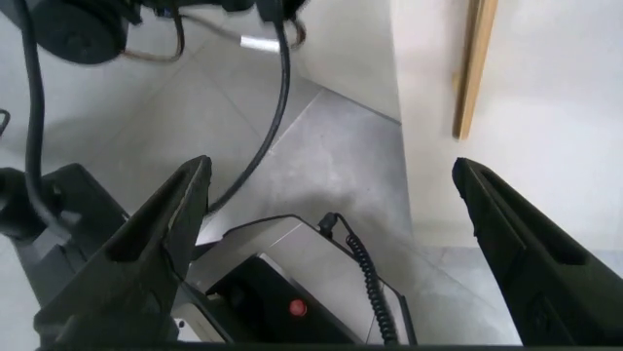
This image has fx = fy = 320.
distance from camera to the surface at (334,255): 64.3 centimeters
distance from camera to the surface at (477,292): 67.3 centimeters
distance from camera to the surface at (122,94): 59.8 centimeters
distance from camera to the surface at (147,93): 63.0 centimeters
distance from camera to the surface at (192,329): 40.5 centimeters
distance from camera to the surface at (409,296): 71.7 centimeters
